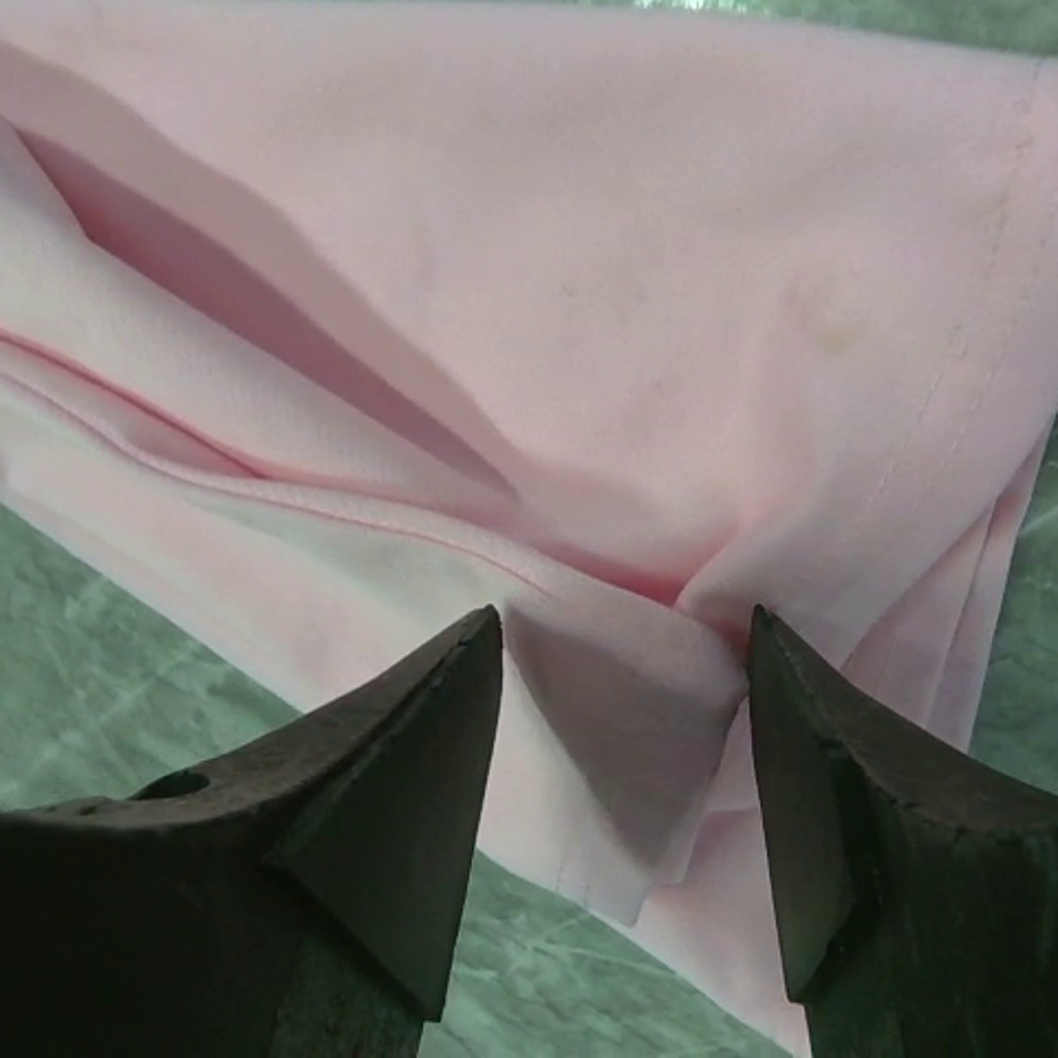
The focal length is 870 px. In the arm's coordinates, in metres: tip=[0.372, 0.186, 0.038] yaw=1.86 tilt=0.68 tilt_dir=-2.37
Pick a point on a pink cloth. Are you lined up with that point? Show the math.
Pink cloth: pixel (358, 320)
Spot straight below the gripper: (629, 623)
Error right in the picture ≈ -0.065 m
Error up in the picture ≈ 0.051 m
Picture right, in the arm's axes = (cos(yaw), sin(yaw)) = (cos(1.86), sin(1.86)) = (-0.285, 0.958)
Picture up, in the arm's axes = (-sin(yaw), cos(yaw)) = (-0.958, -0.285)
Move = error right × picture right + error up × picture up = -0.065 × (-0.285, 0.958) + 0.051 × (-0.958, -0.285) = (-0.030, -0.077) m
New position = tip + move = (0.372, 0.186) + (-0.030, -0.077) = (0.342, 0.109) m
Length of the move = √((-0.030)² + (-0.077)²) = 0.083 m
Lined up (within 0.02 m)? 0.083 ≥ 0.02, so no
